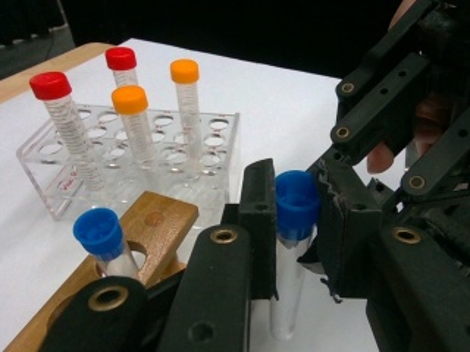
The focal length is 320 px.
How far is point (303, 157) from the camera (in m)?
0.35
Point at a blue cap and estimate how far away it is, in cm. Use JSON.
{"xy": [297, 191], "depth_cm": 11.1}
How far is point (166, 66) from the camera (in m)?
0.51
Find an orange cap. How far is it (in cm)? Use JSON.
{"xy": [129, 101], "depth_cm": 19.9}
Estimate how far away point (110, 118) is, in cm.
27.5
